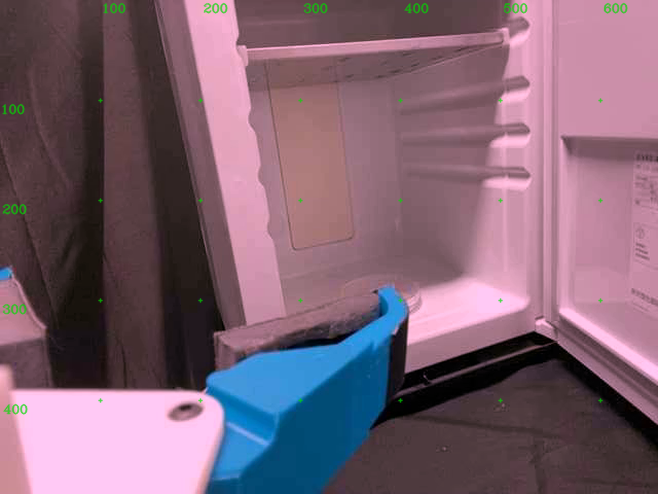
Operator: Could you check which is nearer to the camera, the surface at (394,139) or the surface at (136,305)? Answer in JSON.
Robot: {"estimate": "surface at (394,139)"}
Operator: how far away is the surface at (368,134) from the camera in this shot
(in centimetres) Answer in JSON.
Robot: {"estimate_cm": 61.2}
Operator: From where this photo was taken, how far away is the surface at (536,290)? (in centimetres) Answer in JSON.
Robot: {"estimate_cm": 43.9}
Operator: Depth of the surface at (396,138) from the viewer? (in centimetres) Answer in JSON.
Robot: {"estimate_cm": 62.1}
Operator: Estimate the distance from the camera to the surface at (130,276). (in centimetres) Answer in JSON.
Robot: {"estimate_cm": 74.2}
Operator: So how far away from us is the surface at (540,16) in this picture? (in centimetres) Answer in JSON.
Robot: {"estimate_cm": 37.8}
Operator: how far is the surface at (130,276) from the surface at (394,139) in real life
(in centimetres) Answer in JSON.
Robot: {"estimate_cm": 46.3}
